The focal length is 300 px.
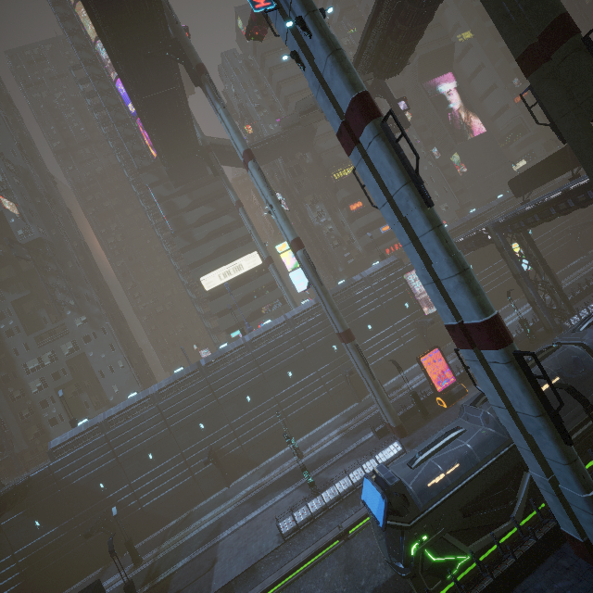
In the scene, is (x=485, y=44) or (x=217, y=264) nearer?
(x=217, y=264)

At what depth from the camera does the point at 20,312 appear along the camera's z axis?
1833 inches

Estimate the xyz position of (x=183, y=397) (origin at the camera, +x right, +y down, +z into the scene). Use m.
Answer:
(-13.04, 11.75, 34.34)

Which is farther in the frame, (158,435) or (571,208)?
(158,435)

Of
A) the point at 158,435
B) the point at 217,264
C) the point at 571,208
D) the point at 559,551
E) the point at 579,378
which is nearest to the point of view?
the point at 559,551

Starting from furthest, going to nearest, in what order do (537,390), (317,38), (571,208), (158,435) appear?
1. (158,435)
2. (571,208)
3. (317,38)
4. (537,390)

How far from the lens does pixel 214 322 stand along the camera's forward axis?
73938 millimetres

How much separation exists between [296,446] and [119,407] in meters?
20.5

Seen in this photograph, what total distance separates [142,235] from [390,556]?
78.9 metres

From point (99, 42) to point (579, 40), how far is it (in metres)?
68.6

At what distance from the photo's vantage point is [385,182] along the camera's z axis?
11.0 metres

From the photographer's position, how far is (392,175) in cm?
1057

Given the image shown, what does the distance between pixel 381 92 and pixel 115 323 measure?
5361 centimetres

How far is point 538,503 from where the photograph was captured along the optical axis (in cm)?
1418

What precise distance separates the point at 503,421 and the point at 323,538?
49.2 ft

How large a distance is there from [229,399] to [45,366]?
31906 mm

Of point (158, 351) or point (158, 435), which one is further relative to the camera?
point (158, 351)

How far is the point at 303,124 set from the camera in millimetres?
39500

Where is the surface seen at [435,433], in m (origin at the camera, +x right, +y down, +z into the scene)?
(10.96, 10.75, 23.31)

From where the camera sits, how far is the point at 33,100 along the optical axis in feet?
240

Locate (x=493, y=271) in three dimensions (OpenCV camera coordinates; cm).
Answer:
(2860, -370, 4306)

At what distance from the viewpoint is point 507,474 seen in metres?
13.8

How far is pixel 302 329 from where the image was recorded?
37.5 meters
